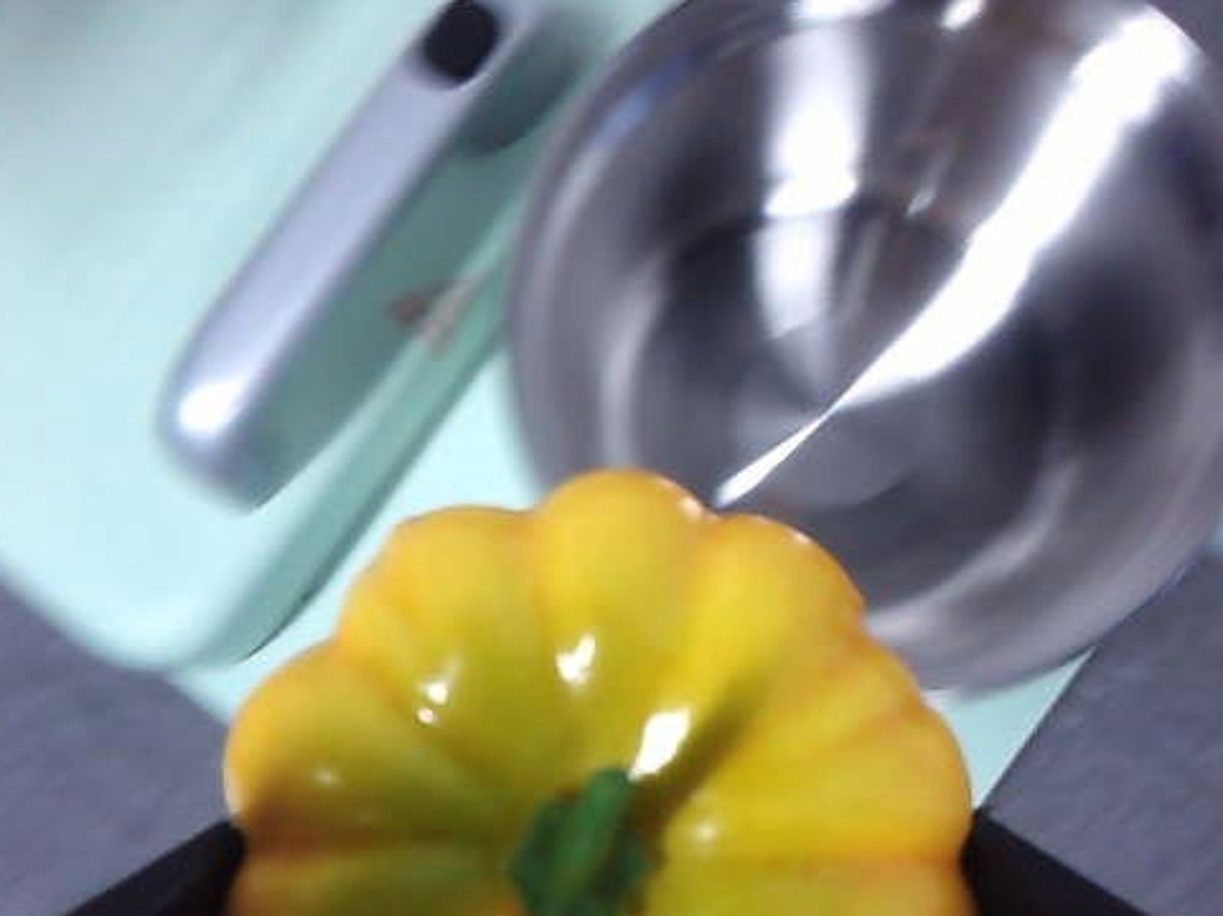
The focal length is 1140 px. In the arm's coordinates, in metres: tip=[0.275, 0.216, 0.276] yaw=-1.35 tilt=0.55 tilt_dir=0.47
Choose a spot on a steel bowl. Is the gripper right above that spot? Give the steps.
Steel bowl: pixel (898, 260)
Where the gripper would land: (603, 856)
Gap right in the image ≈ 0.051 m
Gap up in the image ≈ 0.133 m
Image right, in the arm's axes = (cos(yaw), sin(yaw)) = (cos(-1.35), sin(-1.35)) = (0.219, -0.976)
Image up, in the arm's axes = (-sin(yaw), cos(yaw)) = (0.976, 0.219)
Move = gap right * image right + gap up * image up = 0.051 * (0.219, -0.976) + 0.133 * (0.976, 0.219) = (0.141, -0.021) m
New position = tip + move = (0.275, 0.216) + (0.141, -0.021) = (0.416, 0.195) m
Length of the move = sqrt(0.141^2 + (-0.021)^2) = 0.143 m
Lined up (within 0.02 m)? 0.143 >= 0.02, so no
